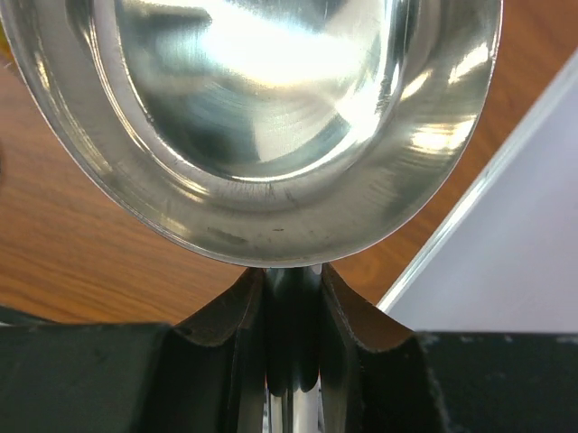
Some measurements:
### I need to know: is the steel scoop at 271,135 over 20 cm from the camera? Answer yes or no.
no

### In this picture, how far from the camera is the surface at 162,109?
10.3 cm

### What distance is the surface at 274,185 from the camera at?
11.7 cm

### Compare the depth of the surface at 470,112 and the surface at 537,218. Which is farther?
the surface at 537,218

